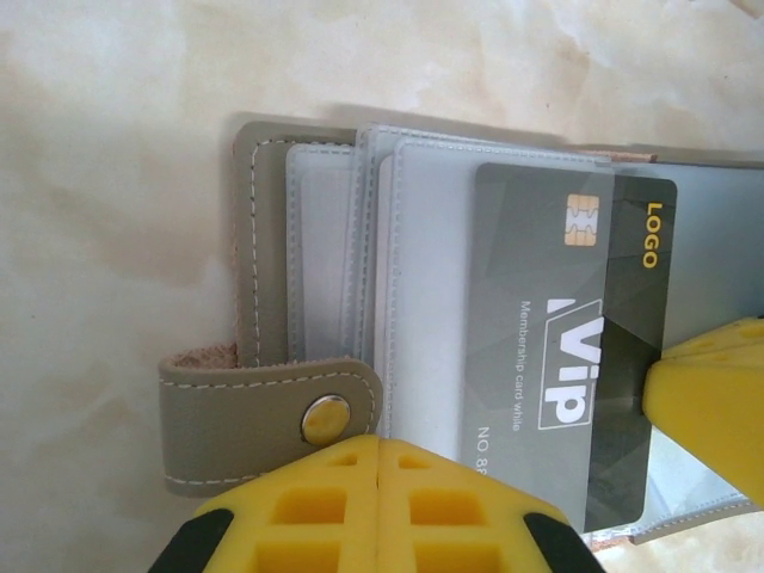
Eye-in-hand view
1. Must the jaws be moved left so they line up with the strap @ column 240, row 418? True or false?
True.
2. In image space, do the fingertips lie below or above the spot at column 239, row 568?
In the 2D image, the fingertips are above the spot at column 239, row 568.
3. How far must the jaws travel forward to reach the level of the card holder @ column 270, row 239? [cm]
Looks like 1.7 centimetres.
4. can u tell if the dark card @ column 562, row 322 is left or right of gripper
From what I can see, right.
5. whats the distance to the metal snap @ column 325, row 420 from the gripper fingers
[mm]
It measures 19 millimetres.
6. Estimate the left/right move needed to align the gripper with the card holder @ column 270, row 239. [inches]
0.8 inches left to line up with the card holder @ column 270, row 239.
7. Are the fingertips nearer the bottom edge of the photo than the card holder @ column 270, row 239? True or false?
True.
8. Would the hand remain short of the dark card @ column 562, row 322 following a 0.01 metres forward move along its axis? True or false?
True.
